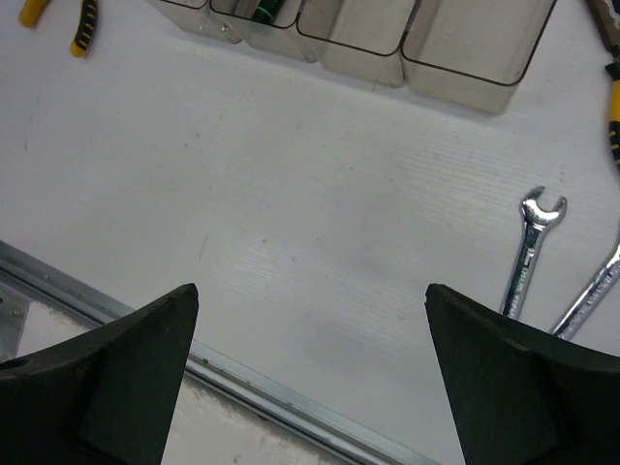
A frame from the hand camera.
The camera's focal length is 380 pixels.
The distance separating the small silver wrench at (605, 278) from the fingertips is 23.3 centimetres.
